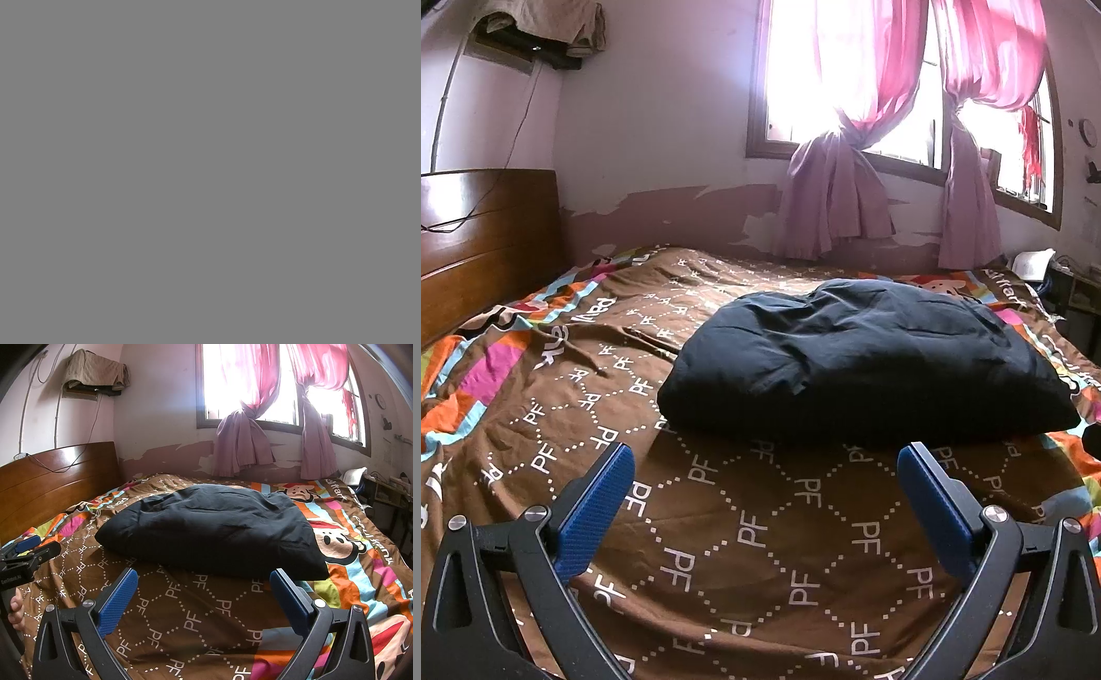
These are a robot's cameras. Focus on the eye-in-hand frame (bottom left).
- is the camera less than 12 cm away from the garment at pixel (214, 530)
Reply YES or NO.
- NO.
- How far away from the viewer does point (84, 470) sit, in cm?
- I'd estimate 95.3 cm.
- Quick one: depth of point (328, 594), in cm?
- Its depth is about 28.1 cm.
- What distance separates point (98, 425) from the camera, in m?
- Depth: 1.026 m.
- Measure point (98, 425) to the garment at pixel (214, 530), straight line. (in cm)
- About 157.3 cm apart.
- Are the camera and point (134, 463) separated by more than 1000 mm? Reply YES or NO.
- YES.
